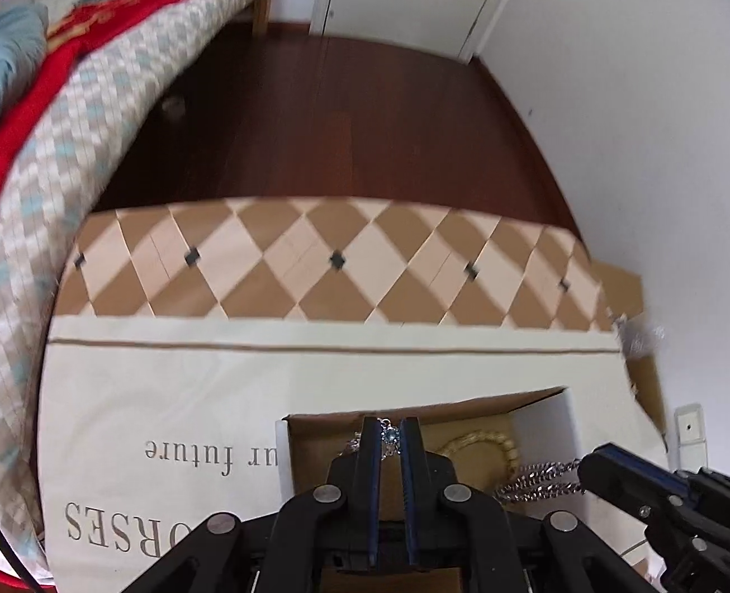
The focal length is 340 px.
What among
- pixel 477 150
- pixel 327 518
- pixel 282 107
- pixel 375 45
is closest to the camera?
pixel 327 518

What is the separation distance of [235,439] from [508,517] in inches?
7.44

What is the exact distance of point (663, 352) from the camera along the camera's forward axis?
0.63 metres

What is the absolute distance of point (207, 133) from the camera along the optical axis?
96.3 centimetres

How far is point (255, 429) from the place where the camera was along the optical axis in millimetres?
208

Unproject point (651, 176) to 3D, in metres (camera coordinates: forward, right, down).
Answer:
(0.670, 0.786, -0.370)

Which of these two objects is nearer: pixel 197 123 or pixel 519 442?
pixel 519 442

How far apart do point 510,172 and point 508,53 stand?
2.657ft

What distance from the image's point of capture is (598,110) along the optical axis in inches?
32.99

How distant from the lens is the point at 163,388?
206mm

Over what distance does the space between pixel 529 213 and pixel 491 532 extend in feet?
4.01

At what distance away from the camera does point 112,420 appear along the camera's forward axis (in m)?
0.19

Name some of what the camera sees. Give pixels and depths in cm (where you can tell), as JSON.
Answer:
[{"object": "checked table", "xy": [330, 270], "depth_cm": 27.5}, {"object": "blue stone pendant", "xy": [389, 436]}, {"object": "open cardboard box", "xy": [548, 416], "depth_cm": 20.3}, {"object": "bed", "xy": [11, 142]}, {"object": "cream printed cloth", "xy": [162, 404], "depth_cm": 20.1}, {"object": "wooden bead bracelet", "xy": [483, 446]}]

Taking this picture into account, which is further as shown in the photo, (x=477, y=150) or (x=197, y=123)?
(x=477, y=150)

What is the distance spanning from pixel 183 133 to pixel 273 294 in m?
1.04

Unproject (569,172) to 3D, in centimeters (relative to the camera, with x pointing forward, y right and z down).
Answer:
(102.4, 72.3, -47.2)

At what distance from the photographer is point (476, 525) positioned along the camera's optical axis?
2.41 inches

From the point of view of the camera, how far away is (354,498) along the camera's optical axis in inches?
3.03
